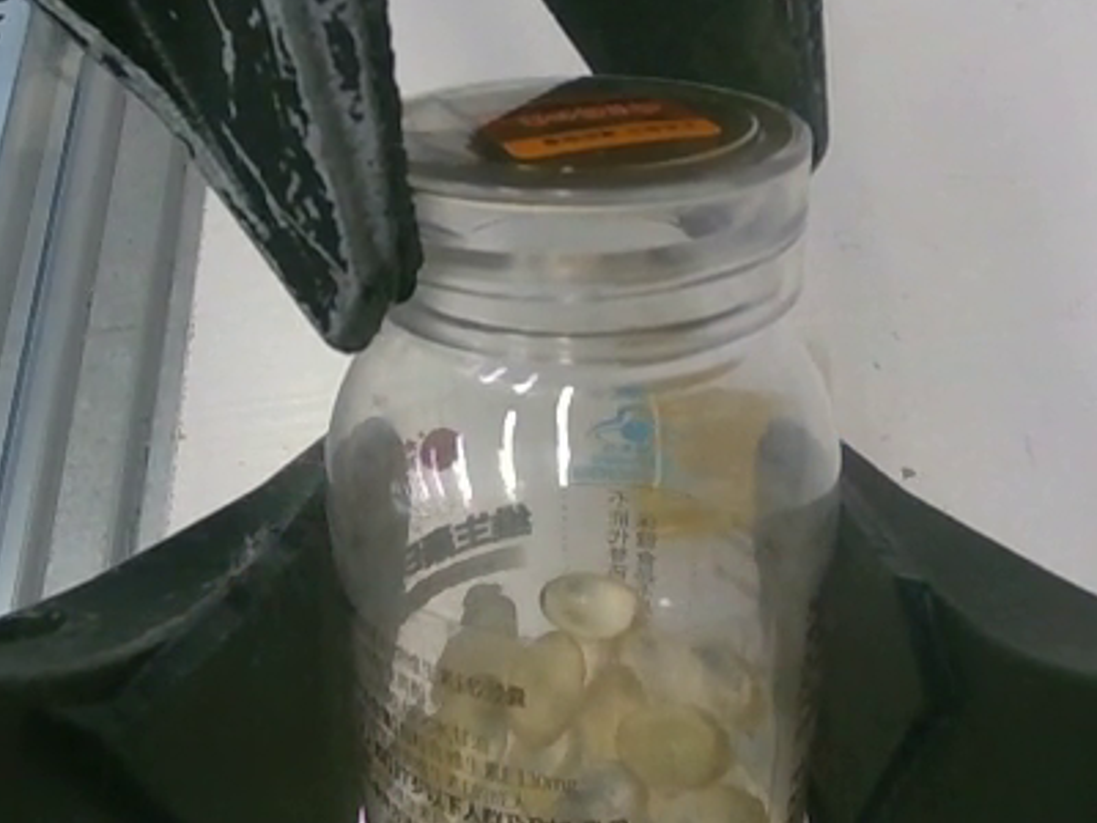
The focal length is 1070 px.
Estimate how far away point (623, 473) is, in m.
0.087
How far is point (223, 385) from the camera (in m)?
0.357
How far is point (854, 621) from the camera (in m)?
0.099
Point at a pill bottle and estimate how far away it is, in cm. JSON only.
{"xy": [582, 434], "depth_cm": 8.6}
